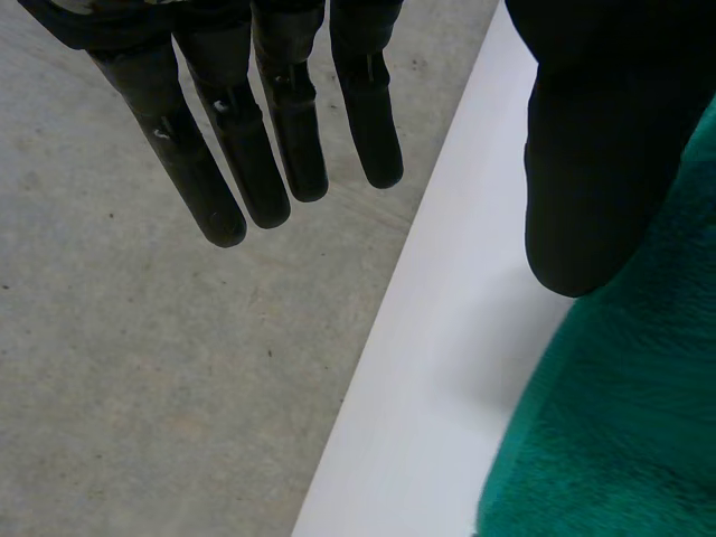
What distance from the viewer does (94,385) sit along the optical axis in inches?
17.87

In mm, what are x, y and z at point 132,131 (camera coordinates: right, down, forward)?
(-255, -159, 491)

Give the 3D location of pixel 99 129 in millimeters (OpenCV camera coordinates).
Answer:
(-288, -159, 483)

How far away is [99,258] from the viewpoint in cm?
46.8

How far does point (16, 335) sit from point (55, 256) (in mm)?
87

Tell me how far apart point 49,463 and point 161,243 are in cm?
24.7

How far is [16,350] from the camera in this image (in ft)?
1.445

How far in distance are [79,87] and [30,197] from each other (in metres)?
0.133

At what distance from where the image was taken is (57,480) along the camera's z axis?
437 mm

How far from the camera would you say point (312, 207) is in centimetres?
53.1

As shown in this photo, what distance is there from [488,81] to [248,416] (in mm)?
472

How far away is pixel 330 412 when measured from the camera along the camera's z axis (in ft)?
1.665

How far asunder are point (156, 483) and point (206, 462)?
0.053 m

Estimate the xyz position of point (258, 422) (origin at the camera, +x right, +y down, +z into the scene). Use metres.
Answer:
(-0.112, 0.168, 0.489)

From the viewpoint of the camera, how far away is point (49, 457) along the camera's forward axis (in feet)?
1.436

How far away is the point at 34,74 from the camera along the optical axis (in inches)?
18.63

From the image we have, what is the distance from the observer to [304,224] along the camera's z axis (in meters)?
0.526

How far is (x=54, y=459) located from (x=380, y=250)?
1.352 ft
